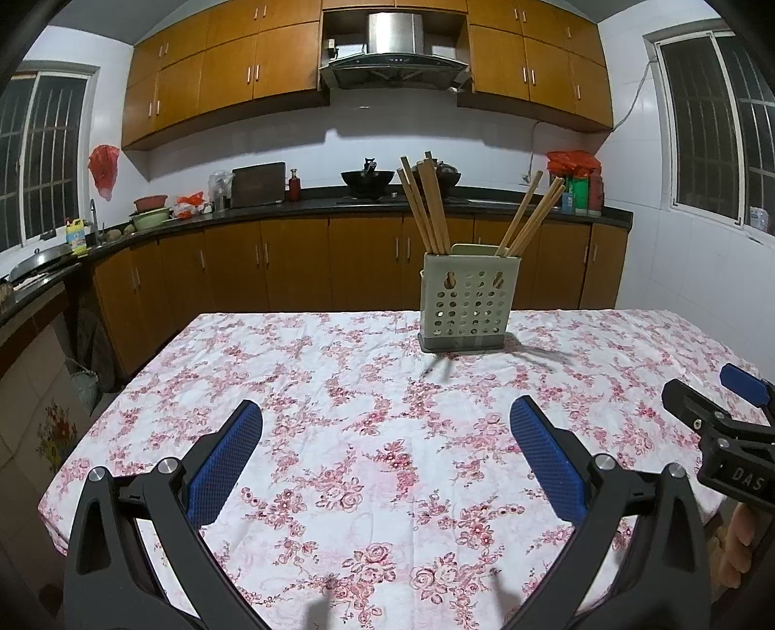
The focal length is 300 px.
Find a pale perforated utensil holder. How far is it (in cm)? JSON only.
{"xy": [466, 290], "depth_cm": 38.3}
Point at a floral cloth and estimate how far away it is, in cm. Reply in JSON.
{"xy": [388, 499], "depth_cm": 21.0}
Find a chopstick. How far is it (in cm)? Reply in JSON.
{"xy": [526, 235], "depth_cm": 35.1}
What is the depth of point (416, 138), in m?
1.768
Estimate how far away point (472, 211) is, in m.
1.443
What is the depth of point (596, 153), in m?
1.639
